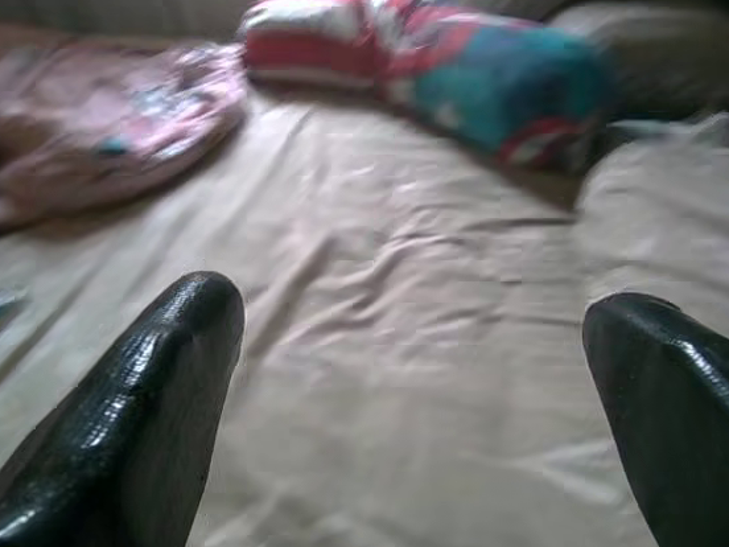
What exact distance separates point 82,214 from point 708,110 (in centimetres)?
104.3

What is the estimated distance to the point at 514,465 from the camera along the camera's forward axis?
42.1 centimetres

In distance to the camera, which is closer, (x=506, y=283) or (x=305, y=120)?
(x=506, y=283)

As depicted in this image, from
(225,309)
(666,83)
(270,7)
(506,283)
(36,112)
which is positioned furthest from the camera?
(270,7)

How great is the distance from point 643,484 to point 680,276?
441mm

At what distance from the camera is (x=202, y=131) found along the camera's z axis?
0.89 metres

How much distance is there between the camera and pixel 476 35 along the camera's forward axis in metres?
0.84

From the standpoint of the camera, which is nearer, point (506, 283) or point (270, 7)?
point (506, 283)

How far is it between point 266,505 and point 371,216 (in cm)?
44.9

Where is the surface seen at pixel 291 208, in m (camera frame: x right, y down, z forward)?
(-0.108, -0.096, 0.781)

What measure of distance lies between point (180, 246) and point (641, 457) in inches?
27.66

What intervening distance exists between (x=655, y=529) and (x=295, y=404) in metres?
0.43

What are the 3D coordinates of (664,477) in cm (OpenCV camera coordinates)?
(4.4, 3.0, 7.5)

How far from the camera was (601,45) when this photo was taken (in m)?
0.88

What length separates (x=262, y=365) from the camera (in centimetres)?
53.3

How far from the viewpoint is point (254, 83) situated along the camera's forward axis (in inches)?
46.07

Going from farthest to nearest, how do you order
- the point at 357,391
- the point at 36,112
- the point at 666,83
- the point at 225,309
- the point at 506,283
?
1. the point at 666,83
2. the point at 36,112
3. the point at 506,283
4. the point at 357,391
5. the point at 225,309

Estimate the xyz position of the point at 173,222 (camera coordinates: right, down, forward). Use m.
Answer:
(-0.276, -0.073, 0.768)

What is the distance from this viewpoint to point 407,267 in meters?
0.67

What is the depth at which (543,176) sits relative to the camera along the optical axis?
32.27 inches

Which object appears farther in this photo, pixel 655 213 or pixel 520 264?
pixel 520 264

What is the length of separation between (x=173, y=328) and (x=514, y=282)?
1.941ft

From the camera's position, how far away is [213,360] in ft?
0.29
